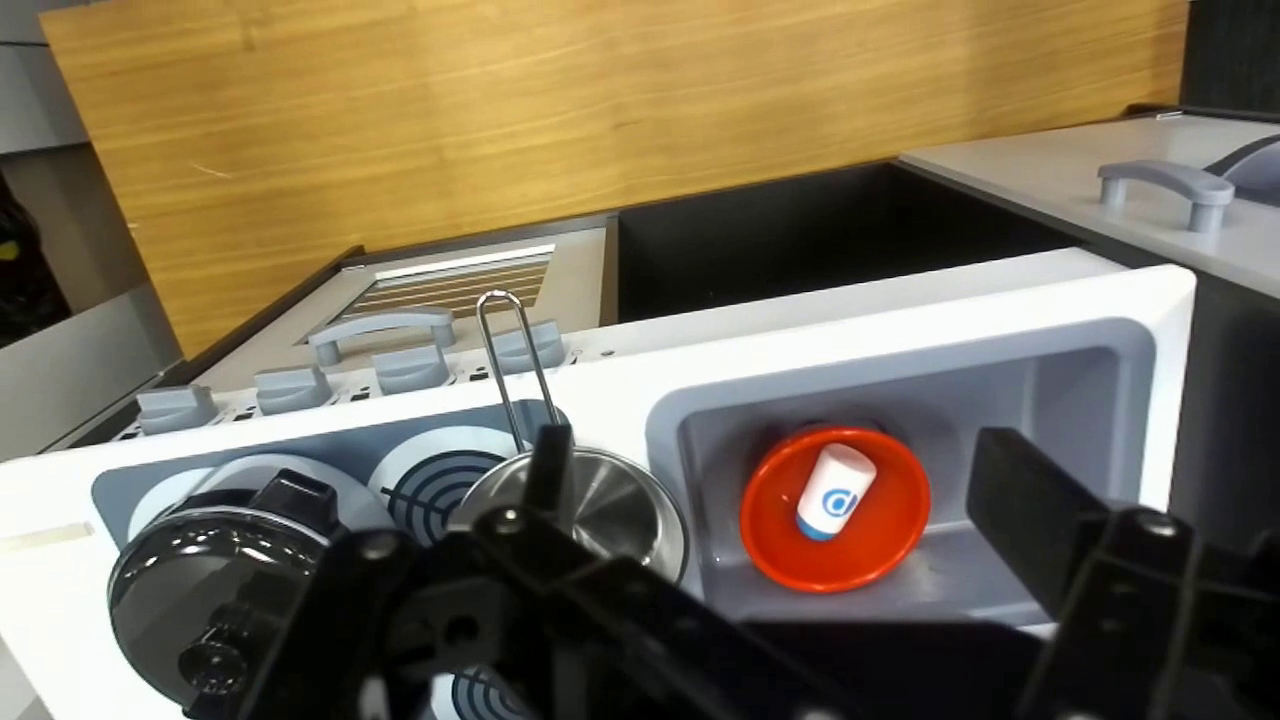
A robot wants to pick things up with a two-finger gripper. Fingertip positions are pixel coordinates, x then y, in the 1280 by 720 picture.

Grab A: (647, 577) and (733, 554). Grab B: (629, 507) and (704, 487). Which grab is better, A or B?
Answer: B

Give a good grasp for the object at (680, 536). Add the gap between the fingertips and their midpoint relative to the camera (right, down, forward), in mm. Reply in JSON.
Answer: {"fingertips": [[632, 503], [699, 485]], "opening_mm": 36, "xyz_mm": [14, 69, 385]}

